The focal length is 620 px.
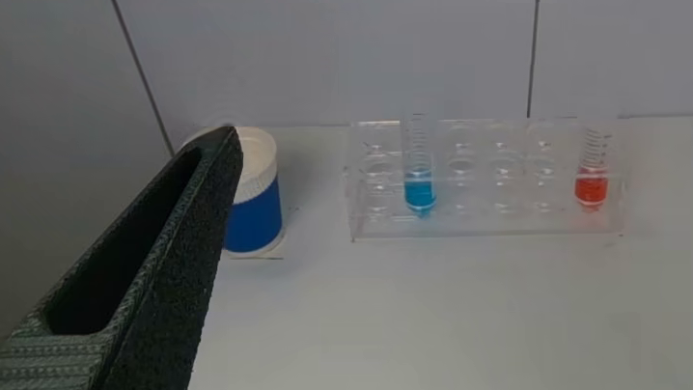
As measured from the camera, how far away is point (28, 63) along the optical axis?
704 millimetres

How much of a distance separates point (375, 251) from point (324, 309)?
0.226ft

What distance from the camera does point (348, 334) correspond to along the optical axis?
0.478 meters

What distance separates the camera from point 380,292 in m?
0.503

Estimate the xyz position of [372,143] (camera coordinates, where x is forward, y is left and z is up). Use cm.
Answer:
(57.0, -2.5, 4.7)

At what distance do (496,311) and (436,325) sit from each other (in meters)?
0.047

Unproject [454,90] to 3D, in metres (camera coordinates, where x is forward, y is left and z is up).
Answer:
(0.642, -0.115, 0.110)

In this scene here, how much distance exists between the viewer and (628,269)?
0.482 meters

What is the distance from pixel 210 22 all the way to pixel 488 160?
0.303 meters

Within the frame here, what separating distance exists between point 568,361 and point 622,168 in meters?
0.224

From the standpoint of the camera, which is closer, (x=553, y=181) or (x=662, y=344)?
(x=662, y=344)

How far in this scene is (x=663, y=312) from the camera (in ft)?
1.473

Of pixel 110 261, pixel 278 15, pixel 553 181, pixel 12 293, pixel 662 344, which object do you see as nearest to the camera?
pixel 110 261

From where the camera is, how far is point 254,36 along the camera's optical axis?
63.0 cm

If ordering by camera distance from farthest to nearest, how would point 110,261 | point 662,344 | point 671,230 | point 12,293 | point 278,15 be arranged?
point 12,293 → point 278,15 → point 671,230 → point 662,344 → point 110,261

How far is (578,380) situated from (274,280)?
9.84 inches

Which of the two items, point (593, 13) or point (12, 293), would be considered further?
point (12, 293)

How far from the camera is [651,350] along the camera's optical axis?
1.401 feet

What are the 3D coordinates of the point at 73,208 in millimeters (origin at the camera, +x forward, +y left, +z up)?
(886, 355, -17)

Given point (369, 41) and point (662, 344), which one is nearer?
point (662, 344)

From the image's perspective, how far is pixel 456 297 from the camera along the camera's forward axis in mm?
487

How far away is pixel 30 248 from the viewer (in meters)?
0.969

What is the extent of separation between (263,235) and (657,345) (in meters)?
0.321
